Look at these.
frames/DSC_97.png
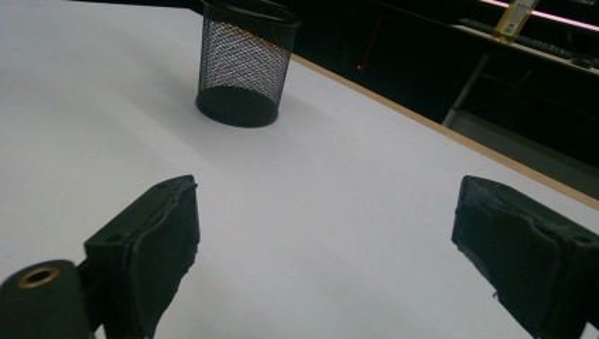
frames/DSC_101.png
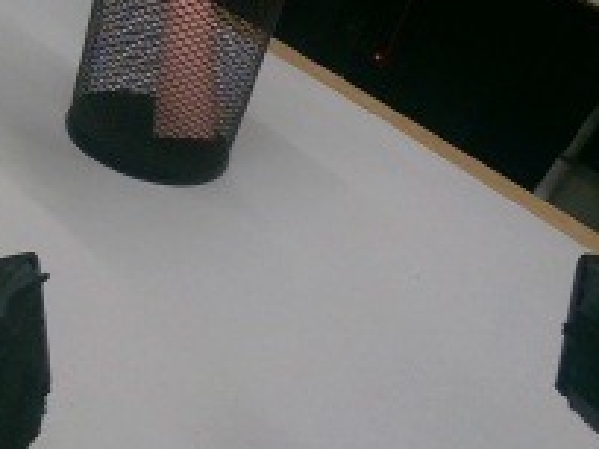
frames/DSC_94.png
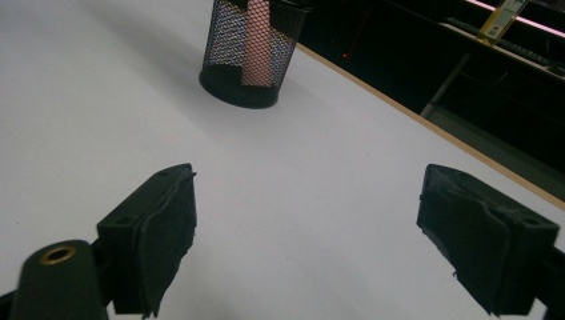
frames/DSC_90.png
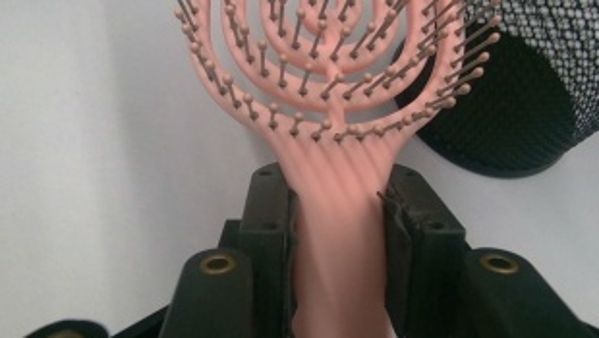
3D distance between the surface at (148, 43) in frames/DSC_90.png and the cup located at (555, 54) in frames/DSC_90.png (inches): 5.9
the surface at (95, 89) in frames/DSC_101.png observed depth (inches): 10.9
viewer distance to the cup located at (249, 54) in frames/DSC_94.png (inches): 9.8
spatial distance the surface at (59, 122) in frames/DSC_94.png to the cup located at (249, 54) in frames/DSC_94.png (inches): 5.8
